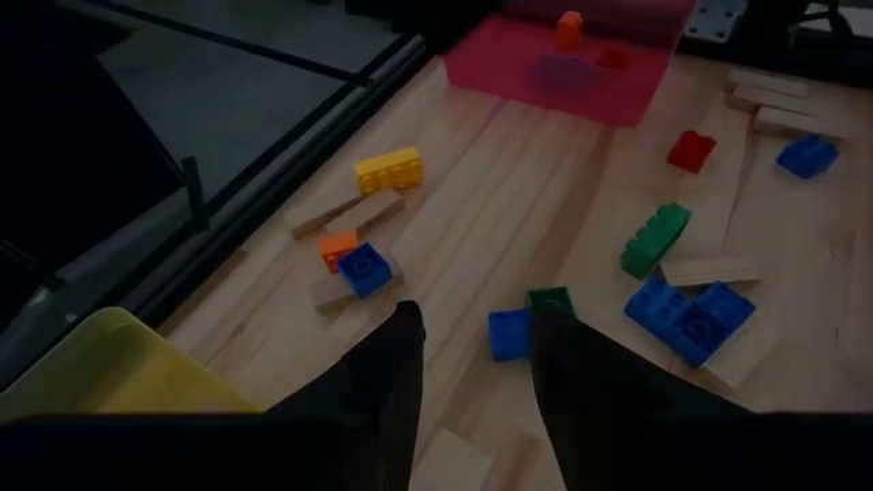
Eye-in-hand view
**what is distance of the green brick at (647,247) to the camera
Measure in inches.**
13.6 in.

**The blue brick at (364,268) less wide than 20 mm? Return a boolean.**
False

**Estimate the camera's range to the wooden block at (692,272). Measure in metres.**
0.347 m.

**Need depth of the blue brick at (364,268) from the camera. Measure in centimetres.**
35.2 cm.

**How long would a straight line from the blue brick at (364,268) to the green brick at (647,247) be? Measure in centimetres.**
22.3 cm.

